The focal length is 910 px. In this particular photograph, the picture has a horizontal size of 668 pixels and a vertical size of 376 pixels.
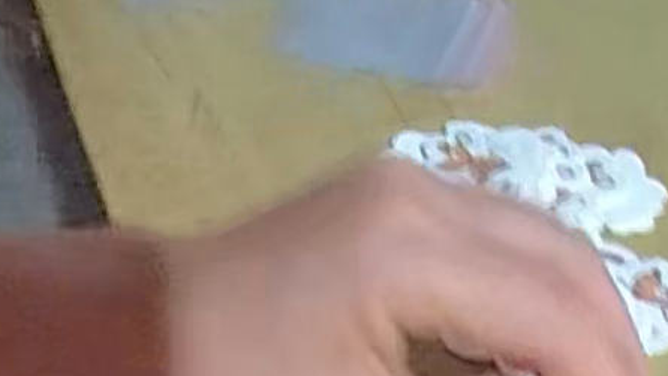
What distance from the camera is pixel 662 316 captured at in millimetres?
316

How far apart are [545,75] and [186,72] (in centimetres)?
16.9

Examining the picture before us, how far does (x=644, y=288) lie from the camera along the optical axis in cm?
32.4

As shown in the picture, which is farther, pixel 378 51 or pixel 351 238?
pixel 378 51

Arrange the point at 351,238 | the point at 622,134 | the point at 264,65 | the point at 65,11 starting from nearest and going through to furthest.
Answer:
the point at 351,238 → the point at 622,134 → the point at 264,65 → the point at 65,11

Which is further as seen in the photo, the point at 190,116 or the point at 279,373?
the point at 190,116

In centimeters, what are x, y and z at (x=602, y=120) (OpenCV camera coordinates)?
(11.6, -2.9, 39.1)

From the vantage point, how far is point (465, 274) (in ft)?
0.671

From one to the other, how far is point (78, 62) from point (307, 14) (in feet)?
0.379

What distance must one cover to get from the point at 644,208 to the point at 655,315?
4.9 cm

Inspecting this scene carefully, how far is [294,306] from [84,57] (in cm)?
28.3

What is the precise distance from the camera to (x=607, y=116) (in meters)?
0.392

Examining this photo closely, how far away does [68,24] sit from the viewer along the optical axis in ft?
1.563

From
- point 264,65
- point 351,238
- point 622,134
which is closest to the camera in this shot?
point 351,238

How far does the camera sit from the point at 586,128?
0.390 m

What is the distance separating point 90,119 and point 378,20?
0.482 feet

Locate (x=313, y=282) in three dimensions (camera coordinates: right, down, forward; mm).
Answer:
(-5, 21, 208)

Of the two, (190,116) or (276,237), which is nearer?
(276,237)

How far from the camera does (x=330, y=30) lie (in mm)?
445

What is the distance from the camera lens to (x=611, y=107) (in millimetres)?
397

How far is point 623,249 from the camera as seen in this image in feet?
1.116

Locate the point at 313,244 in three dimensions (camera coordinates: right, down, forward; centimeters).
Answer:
(-0.5, 1.3, 21.1)

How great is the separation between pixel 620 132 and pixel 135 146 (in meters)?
0.209
